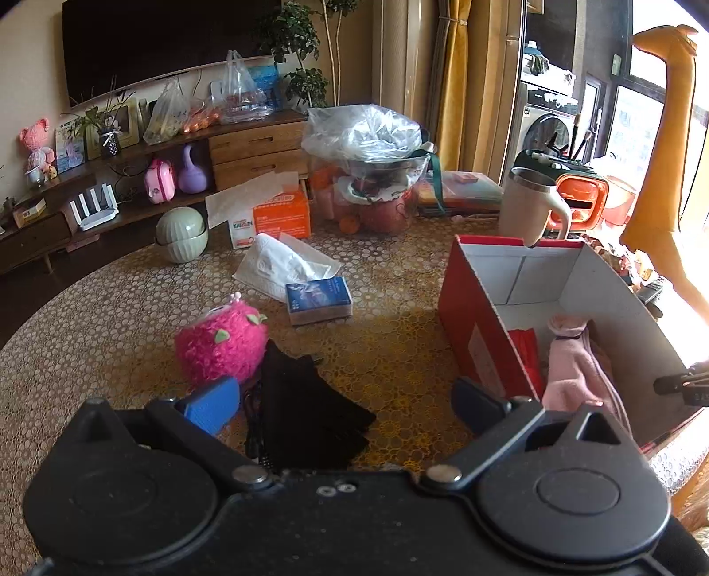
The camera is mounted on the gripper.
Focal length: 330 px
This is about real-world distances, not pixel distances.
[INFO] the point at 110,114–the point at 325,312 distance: 175.5 centimeters
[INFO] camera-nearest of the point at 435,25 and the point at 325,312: The point at 325,312
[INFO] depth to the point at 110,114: 117.8 centimeters
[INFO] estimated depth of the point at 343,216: 52.9 centimeters
